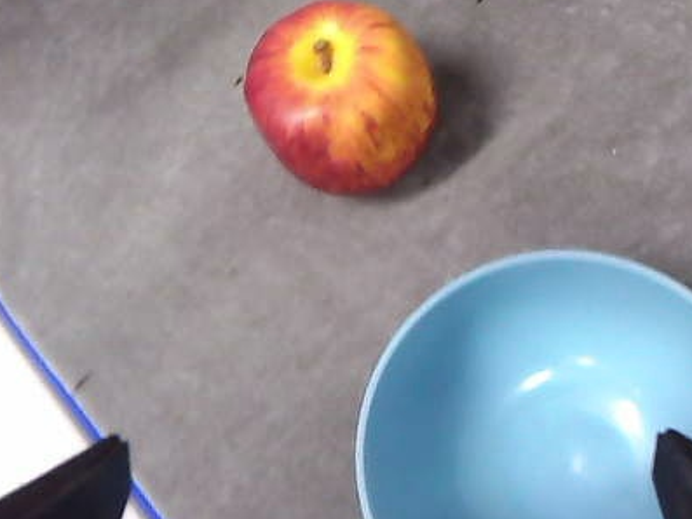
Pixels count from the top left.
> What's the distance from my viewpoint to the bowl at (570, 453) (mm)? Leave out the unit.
277
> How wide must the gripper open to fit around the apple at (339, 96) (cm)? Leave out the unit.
6.9
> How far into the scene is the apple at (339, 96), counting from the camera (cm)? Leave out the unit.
29.6
